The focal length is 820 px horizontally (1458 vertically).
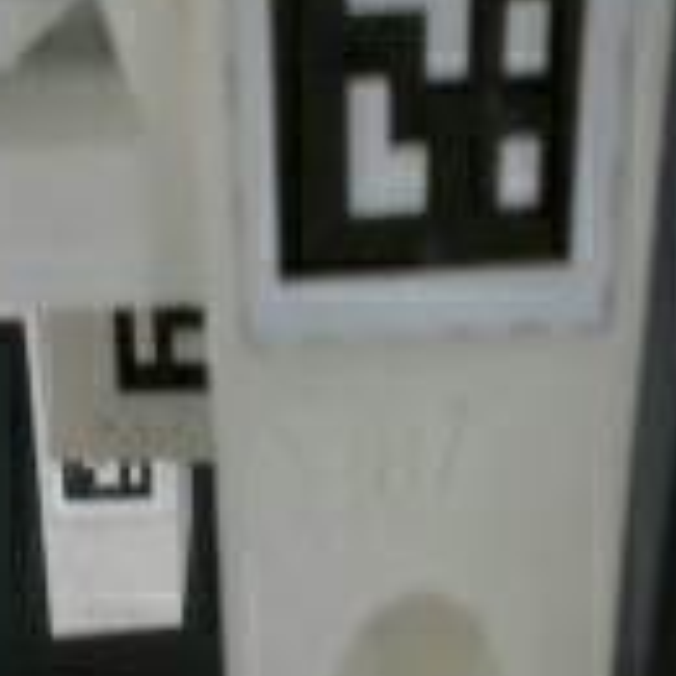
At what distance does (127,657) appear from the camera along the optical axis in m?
0.233

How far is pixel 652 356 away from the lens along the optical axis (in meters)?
0.215

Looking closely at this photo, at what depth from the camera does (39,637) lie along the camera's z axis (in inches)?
9.10

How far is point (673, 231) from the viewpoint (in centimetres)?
20.8

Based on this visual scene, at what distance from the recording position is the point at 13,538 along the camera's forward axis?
22.5 cm

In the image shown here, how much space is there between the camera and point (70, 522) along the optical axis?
0.583ft

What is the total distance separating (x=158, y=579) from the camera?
0.181 metres

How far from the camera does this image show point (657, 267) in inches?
8.27

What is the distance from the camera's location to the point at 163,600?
18.2 centimetres

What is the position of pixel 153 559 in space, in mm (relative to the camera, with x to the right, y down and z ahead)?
(-41, 27, 180)
